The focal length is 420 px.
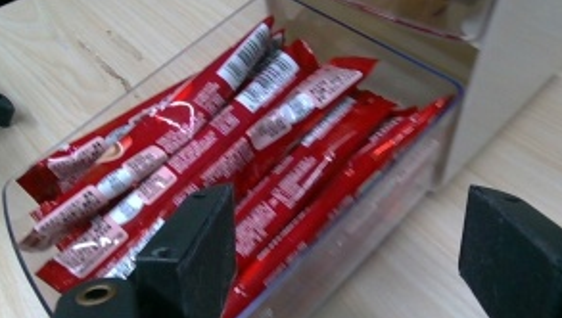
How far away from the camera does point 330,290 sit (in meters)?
0.181

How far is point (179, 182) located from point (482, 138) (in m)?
0.151

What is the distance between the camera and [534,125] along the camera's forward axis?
249 millimetres

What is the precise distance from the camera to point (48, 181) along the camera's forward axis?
0.599 ft

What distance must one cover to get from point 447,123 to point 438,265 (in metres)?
0.076

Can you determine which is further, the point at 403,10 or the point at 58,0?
the point at 58,0

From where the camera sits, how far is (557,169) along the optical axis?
22.7cm

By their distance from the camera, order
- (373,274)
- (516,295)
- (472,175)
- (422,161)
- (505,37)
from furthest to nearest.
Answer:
1. (472,175)
2. (373,274)
3. (422,161)
4. (505,37)
5. (516,295)

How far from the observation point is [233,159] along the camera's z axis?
16.6 cm

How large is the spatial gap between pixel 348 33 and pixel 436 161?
7.1cm

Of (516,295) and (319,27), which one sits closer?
(516,295)

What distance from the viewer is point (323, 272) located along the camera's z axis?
0.540 feet

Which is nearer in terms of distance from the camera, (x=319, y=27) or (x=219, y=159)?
(x=219, y=159)

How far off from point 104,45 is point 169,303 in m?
0.336

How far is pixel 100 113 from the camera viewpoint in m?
0.210

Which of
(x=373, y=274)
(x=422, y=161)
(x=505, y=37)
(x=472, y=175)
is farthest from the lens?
(x=472, y=175)

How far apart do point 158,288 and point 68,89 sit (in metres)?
0.300

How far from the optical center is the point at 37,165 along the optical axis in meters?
0.178

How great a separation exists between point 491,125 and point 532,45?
44 mm

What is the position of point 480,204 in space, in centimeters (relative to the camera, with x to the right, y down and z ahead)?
(4.5, 1.0, 9.1)

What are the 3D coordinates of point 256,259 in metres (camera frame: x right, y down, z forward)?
(-0.008, 0.035, 0.142)

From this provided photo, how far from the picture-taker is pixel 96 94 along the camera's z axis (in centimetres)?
31.6

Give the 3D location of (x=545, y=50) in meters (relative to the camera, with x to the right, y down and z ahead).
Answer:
(0.134, -0.055, 0.204)
